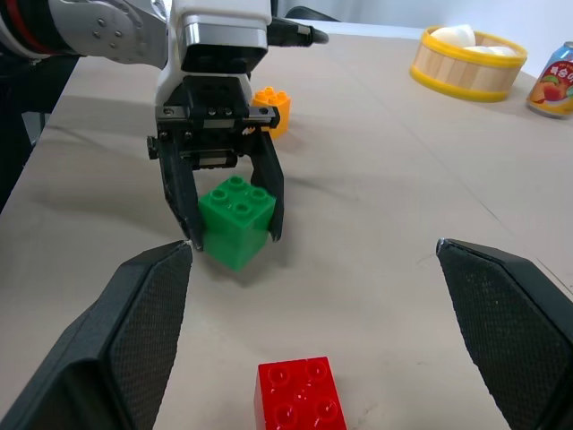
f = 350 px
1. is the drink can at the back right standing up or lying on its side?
standing upright
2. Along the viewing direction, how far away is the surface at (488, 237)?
~291 millimetres
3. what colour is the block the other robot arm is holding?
green
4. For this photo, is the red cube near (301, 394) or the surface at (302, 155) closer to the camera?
The red cube near (301, 394)
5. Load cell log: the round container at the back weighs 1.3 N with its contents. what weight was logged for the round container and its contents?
It was logged at 1.3 N.
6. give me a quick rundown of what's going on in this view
Another robot arm is gripping a studded block over a light tabletop, with one more block behind it and one near the camera between our own gripper's fingers. A round container with white items in it and a drink can sit at the back right.
